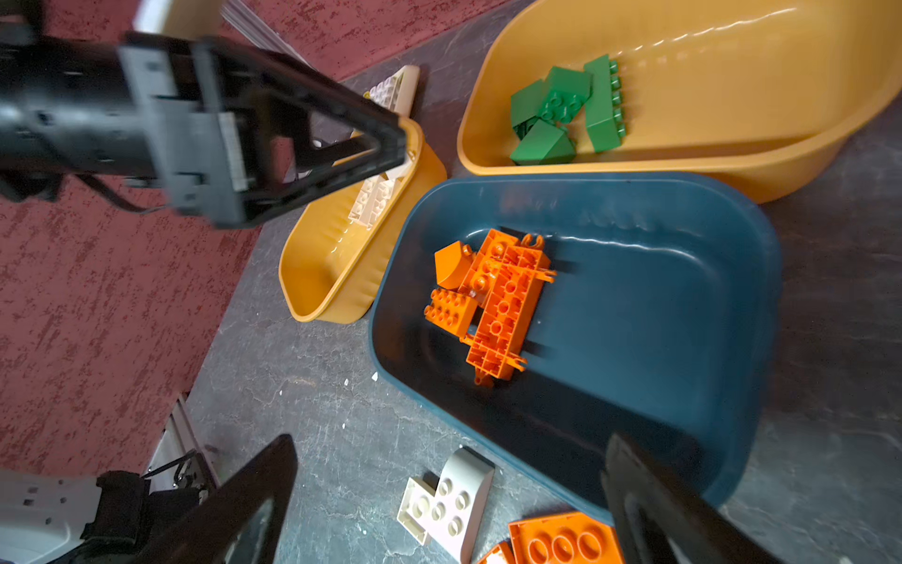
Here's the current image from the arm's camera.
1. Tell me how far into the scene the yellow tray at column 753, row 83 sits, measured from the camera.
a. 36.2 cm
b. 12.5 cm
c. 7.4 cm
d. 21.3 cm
d.
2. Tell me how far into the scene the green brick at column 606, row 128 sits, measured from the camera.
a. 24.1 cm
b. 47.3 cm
a.
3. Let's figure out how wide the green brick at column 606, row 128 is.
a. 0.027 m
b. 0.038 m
a.
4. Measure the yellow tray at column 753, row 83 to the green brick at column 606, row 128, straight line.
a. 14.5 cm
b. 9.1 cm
b.
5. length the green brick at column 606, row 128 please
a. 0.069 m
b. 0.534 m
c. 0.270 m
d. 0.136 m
a.
